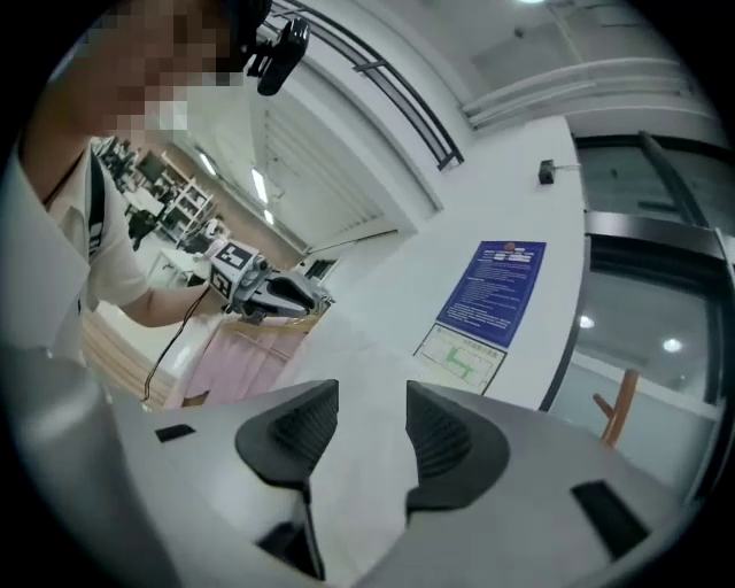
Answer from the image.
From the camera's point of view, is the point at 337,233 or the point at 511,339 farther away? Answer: the point at 337,233
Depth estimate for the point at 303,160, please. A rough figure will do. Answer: 1698 mm
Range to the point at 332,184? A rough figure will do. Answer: 1874 mm
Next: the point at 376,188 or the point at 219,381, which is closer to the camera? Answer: the point at 219,381
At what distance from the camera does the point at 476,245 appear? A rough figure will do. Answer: 753 mm
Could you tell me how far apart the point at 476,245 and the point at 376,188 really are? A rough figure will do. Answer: 815 mm
